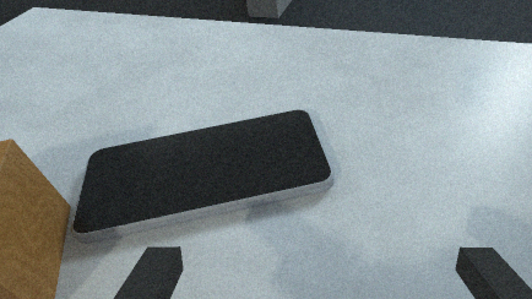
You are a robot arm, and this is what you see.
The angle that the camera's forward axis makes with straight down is 47 degrees.
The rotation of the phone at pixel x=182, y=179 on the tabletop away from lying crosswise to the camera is 9 degrees.
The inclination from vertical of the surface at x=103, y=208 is 90 degrees.
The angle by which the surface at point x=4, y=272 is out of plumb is 0 degrees.
